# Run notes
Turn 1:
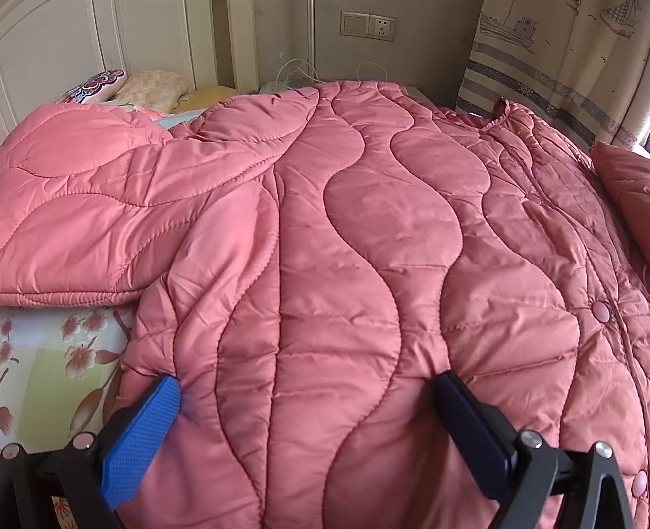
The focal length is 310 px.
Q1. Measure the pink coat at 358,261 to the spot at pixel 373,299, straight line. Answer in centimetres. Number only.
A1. 2.0

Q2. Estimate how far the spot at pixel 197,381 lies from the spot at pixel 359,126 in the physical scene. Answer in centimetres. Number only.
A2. 20.9

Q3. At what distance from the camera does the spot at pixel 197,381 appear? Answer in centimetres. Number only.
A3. 9.0

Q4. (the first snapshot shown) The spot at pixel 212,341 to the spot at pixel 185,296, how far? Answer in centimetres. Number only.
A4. 2.0

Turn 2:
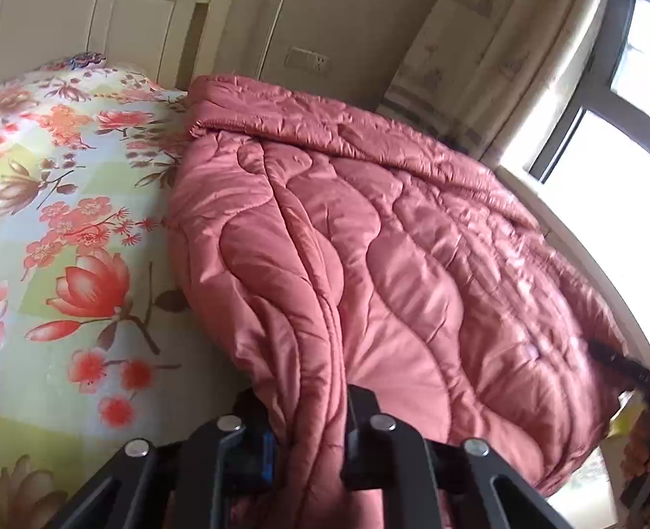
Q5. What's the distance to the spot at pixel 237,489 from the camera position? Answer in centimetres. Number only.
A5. 5.9

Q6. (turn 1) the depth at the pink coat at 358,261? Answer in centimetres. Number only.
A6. 12.5

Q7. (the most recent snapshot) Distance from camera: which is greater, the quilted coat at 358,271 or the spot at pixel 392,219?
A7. spot at pixel 392,219

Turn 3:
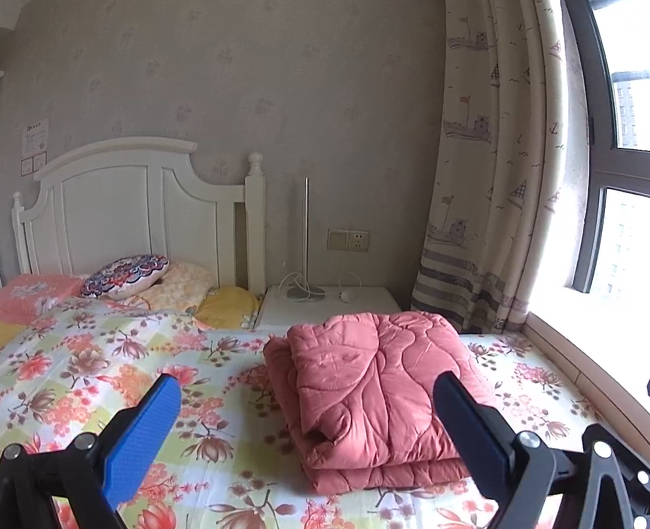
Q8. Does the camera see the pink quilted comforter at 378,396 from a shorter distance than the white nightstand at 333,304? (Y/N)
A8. Y

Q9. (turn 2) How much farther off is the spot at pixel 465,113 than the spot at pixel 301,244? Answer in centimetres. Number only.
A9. 60.3

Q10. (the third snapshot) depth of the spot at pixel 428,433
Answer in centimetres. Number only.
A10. 21.8

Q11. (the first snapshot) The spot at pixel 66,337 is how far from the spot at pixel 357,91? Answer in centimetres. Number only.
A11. 30.6

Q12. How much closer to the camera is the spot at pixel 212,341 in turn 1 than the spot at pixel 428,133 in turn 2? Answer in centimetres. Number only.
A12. 76.6

